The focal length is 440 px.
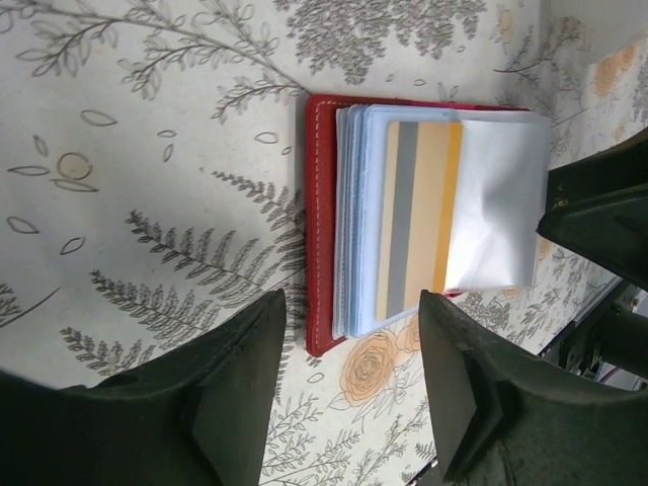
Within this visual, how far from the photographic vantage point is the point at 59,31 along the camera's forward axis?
4.35 inches

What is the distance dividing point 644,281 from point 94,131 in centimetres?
23.3

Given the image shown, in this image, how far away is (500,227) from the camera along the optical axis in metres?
0.23

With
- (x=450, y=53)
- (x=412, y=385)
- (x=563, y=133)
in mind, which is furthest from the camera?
(x=563, y=133)

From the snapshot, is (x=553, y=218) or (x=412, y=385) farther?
(x=412, y=385)

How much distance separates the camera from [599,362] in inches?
18.20

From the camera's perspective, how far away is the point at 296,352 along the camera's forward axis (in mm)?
187

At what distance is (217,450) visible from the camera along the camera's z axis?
0.246 ft

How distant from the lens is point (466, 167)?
206 millimetres

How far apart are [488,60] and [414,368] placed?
173mm

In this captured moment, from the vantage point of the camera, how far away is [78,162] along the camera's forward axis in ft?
0.39

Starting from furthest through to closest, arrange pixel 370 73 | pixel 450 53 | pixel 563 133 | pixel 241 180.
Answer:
pixel 563 133 > pixel 450 53 > pixel 370 73 > pixel 241 180

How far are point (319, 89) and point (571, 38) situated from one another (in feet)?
0.68

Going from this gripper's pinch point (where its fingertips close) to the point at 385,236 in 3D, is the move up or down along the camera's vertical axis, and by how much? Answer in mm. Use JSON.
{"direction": "up", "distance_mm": 23}

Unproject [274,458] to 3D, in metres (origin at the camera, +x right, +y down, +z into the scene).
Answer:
(-0.022, 0.096, 0.195)

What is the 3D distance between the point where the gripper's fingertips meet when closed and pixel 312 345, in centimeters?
4.5

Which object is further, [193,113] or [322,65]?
[322,65]

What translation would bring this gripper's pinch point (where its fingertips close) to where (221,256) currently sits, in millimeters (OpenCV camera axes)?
(-45, -16, 4)

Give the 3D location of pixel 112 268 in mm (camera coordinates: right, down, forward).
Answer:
(-61, 8, 132)

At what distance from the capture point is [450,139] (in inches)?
7.59

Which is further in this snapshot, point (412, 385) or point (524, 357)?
point (412, 385)

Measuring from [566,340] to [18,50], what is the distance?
44.9 cm

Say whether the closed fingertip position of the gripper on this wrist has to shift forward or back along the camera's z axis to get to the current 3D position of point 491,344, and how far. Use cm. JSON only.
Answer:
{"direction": "back", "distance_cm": 5.7}

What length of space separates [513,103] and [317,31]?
14.5 centimetres

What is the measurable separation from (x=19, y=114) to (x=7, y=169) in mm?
13

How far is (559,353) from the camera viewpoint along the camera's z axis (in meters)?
0.41

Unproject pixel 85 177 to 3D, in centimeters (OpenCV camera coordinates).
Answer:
(-6.3, -1.7, 12.2)
